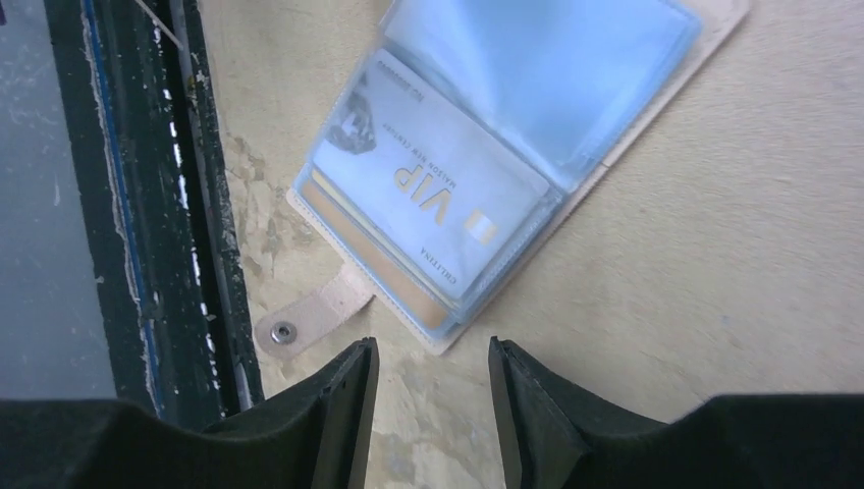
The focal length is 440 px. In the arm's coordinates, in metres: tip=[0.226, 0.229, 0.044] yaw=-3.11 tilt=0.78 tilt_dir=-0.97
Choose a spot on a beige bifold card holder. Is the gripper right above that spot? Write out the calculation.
Beige bifold card holder: pixel (505, 94)
Spot straight below the gripper: (477, 328)
Offset right in the picture ≈ 0.016 m
Offset up in the picture ≈ 0.088 m
Picture right, in the arm's axes = (cos(yaw), sin(yaw)) = (cos(-3.11), sin(-3.11)) = (-1.000, -0.032)
Picture up, in the arm's axes = (-sin(yaw), cos(yaw)) = (0.032, -1.000)
Move = offset right × picture right + offset up × picture up = 0.016 × (-1.000, -0.032) + 0.088 × (0.032, -1.000) = (-0.013, -0.089) m
Target = tip + move = (0.226, 0.229) + (-0.013, -0.089) = (0.213, 0.140) m
Distance to move = √((-0.013)² + (-0.089)²) = 0.090 m
Lined up (within 0.02 m)? 0.090 ≥ 0.02, so no
